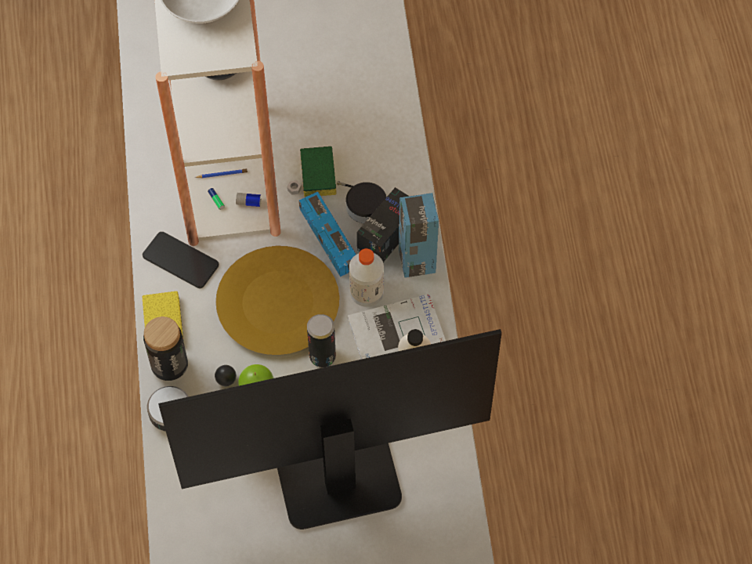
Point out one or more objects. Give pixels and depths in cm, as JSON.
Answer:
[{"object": "book", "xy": [394, 325], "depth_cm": 340.4}, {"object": "can", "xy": [321, 340], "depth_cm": 326.7}]

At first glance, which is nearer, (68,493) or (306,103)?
(306,103)

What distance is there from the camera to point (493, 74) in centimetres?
450.5

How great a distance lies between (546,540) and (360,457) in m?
0.78

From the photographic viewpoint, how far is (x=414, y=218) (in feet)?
10.81

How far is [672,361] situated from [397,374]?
137.0 cm

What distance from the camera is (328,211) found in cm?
350.6

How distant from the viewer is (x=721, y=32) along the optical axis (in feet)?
14.99

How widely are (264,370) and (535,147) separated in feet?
4.46

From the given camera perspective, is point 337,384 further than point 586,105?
No

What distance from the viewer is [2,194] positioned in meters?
4.33

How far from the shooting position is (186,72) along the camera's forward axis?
9.871 feet

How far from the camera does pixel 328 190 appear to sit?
11.645 feet

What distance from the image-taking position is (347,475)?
317.5 cm

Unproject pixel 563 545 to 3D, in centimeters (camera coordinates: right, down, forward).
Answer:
(42.7, 60.0, 387.6)

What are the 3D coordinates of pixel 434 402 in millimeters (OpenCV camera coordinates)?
(104, 215, 3045)

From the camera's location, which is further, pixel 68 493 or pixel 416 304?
pixel 68 493

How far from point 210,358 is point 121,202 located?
41.17 inches
